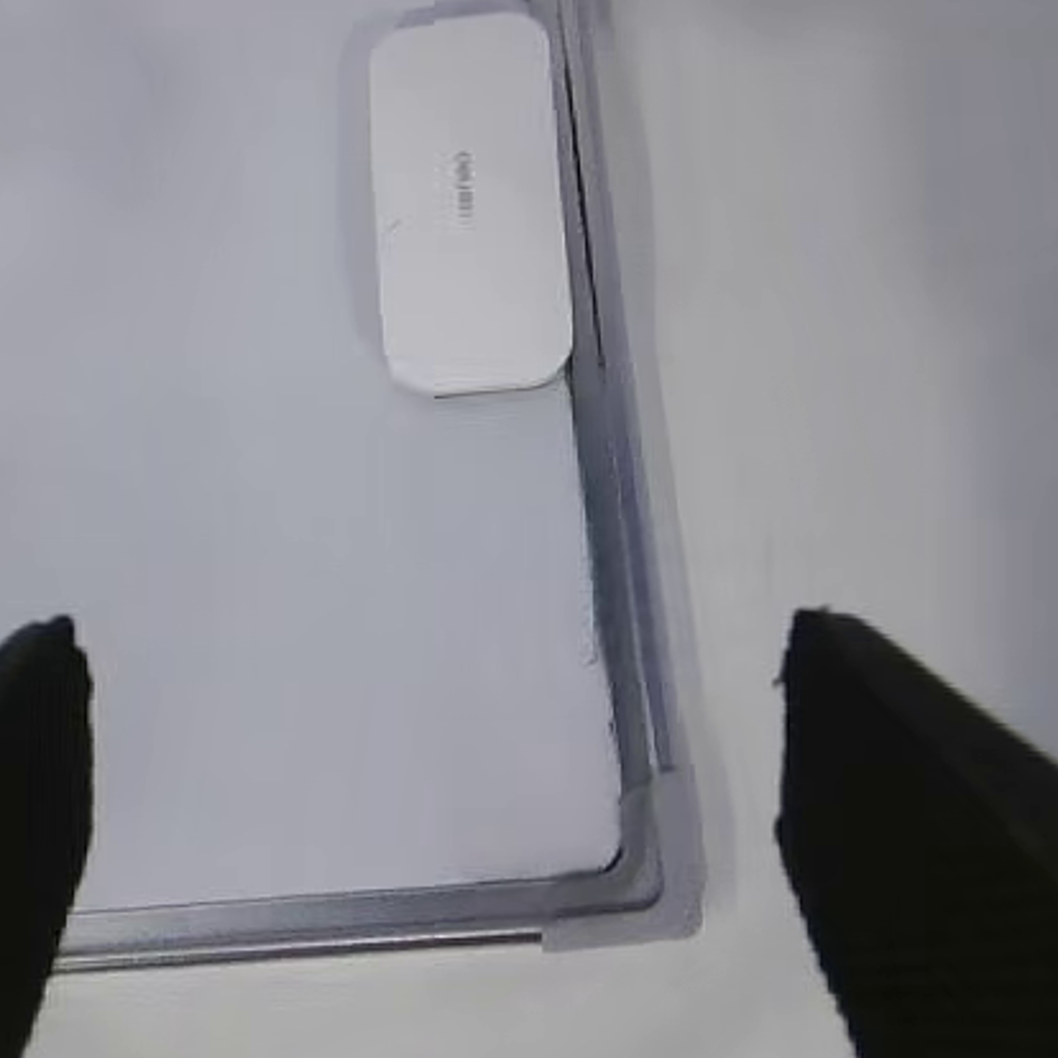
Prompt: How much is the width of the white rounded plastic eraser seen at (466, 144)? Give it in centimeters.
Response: Roughly 6.2 centimeters.

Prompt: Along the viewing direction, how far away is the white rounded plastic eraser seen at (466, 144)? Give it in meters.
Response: Roughly 0.417 meters.

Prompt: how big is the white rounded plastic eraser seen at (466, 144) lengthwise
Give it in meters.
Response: Roughly 0.131 meters.

